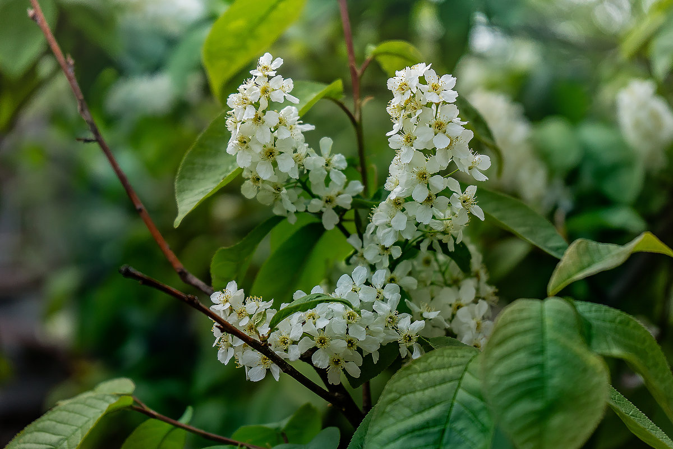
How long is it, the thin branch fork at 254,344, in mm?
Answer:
around 105 mm
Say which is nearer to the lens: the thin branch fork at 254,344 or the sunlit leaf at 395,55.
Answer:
The thin branch fork, by the look of it.
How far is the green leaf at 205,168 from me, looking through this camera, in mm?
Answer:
Roughly 300 mm.
